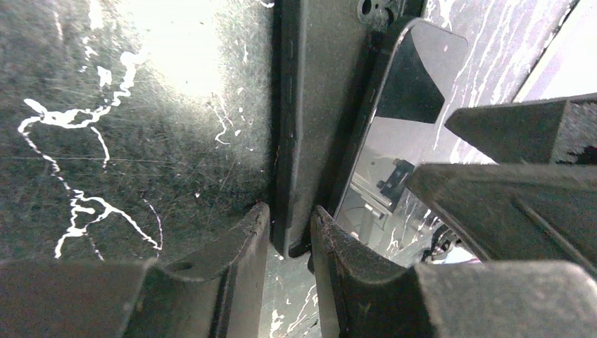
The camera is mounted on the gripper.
* **the phone at 334,29 distance from fingertips:** 8.2 cm
